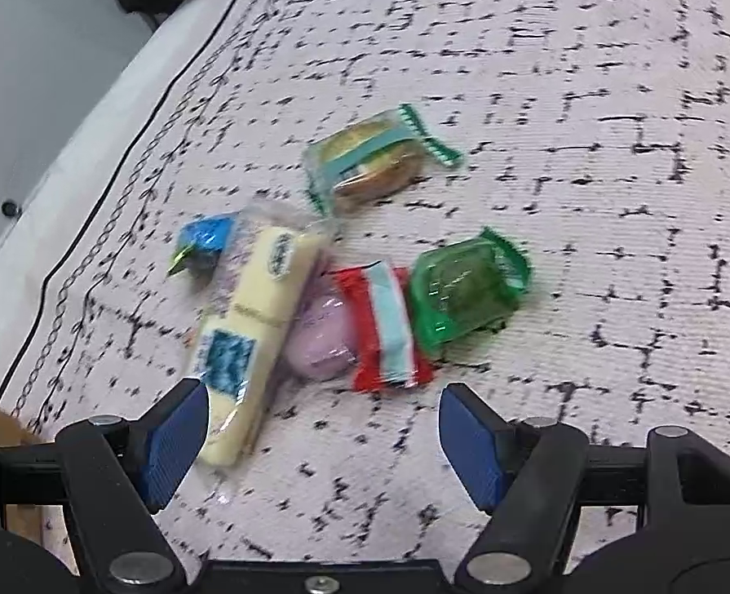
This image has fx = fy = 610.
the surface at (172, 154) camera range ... 0.414 meters
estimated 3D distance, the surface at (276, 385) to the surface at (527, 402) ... 0.114 meters
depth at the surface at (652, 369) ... 0.200 meters
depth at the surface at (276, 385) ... 0.273 meters
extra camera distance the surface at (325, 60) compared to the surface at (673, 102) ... 0.143 meters
